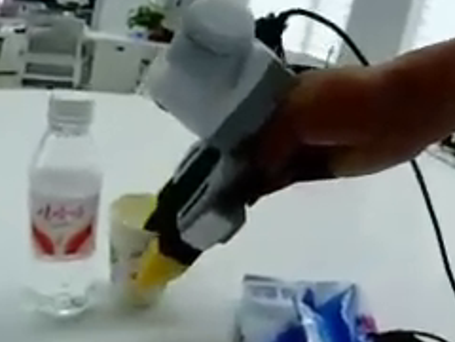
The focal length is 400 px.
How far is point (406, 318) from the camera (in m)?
0.423
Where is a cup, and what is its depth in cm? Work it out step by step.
Position in the image: (133, 208)
Edge pixels: (129, 194), (138, 306)
Apparent size = sqrt((138 - 129)^2 + (306 - 194)^2) = 112 px
Physical size ≈ 9.8 cm
Depth = focal length * physical size / apparent size = 400 * 9.8 / 112 = 35.0 cm
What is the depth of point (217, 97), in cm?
21.1
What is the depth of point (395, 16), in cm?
274.4
